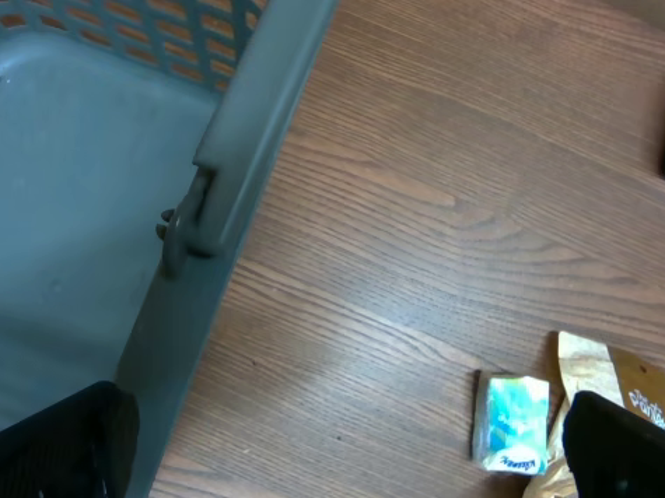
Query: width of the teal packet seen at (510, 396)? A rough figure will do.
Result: 5 centimetres.
